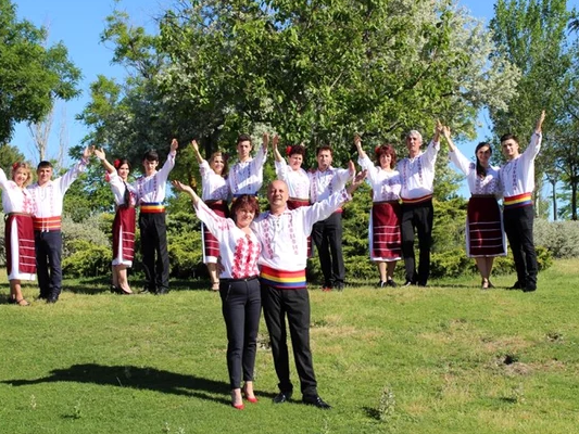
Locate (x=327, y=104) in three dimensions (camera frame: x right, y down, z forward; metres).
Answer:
(0.76, -2.24, 17.00)

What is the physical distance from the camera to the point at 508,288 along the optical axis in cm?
1233

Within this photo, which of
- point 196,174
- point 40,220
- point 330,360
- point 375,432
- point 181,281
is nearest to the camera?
point 375,432

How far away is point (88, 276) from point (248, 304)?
9.32 meters

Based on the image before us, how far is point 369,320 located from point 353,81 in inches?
337

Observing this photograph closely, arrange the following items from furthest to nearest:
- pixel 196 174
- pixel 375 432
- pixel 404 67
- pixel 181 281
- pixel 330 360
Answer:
pixel 196 174
pixel 404 67
pixel 181 281
pixel 330 360
pixel 375 432

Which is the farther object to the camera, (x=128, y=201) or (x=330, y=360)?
(x=128, y=201)

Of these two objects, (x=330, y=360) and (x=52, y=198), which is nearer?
(x=330, y=360)

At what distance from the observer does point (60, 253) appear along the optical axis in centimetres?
1206

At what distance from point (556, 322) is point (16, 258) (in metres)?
7.07

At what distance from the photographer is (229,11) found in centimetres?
2236

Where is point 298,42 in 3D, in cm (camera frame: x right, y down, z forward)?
(17, -342, 1672)

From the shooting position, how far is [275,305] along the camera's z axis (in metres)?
7.53

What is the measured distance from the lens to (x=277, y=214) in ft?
24.9

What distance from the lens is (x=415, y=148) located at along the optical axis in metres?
12.3

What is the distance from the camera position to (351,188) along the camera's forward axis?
25.4 ft

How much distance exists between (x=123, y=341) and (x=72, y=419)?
2670 millimetres

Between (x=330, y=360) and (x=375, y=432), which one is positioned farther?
(x=330, y=360)

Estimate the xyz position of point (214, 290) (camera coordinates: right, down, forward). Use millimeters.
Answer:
(-1145, 1119, 13046)

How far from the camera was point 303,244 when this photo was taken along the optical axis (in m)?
7.70

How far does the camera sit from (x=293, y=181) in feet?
40.3

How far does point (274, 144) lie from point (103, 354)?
120 inches

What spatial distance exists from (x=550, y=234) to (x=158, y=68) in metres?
22.1
